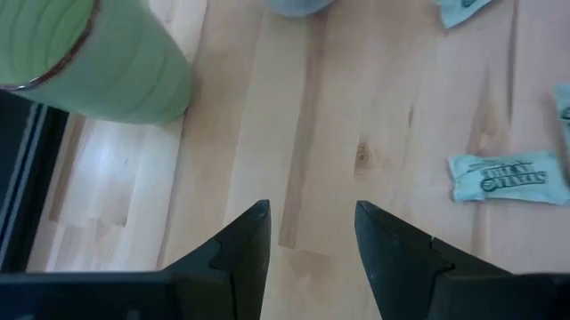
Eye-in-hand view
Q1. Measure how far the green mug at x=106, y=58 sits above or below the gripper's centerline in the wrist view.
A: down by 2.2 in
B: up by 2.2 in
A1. B

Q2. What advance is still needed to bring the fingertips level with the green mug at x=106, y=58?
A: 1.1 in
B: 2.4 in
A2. B

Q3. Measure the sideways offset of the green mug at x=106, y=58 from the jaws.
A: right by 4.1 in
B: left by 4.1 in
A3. B

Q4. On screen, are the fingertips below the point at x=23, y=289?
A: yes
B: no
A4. B

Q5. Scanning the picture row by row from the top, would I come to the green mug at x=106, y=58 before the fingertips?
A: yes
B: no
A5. A

